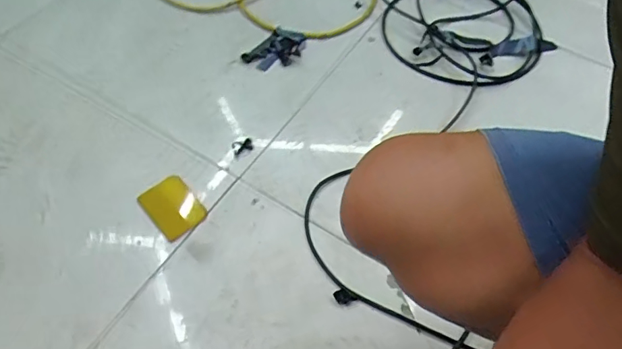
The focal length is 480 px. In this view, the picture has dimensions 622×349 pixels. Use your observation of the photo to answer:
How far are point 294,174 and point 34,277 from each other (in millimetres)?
427

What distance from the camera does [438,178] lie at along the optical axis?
0.384 m

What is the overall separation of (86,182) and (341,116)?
0.463 meters

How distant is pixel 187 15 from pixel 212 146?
334mm

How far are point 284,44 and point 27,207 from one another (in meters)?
0.548

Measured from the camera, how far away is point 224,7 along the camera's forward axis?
1.042 meters

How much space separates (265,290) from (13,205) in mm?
463

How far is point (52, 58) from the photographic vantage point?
961 mm

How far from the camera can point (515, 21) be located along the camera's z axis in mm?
982

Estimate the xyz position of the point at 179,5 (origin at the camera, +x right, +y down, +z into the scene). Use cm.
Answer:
(-27.3, -35.3, 100.2)

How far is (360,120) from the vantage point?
868 millimetres

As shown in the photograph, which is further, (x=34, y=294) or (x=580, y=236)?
(x=34, y=294)

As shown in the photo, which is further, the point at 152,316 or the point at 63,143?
the point at 63,143

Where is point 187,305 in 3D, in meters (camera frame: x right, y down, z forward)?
(-0.178, 0.188, 0.690)

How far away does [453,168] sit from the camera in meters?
0.385

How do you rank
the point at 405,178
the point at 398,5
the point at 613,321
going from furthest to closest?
the point at 398,5 → the point at 405,178 → the point at 613,321

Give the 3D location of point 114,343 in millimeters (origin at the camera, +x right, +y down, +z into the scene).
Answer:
(-270, 232, 661)

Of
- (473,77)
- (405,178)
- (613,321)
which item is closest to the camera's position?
(613,321)

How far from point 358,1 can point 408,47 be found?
7.49 inches

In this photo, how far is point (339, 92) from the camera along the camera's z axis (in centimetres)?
90.6

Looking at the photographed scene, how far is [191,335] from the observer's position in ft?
2.203

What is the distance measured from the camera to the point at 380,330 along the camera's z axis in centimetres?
67.3

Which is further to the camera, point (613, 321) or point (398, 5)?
point (398, 5)
